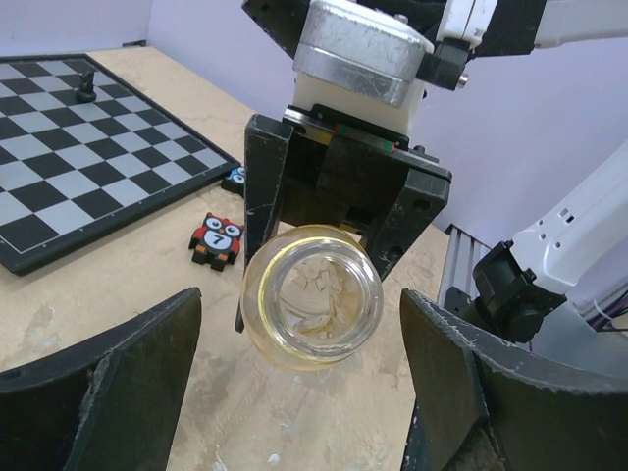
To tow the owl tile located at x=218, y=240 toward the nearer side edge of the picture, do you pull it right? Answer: no
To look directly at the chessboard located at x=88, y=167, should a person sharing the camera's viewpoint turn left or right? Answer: left
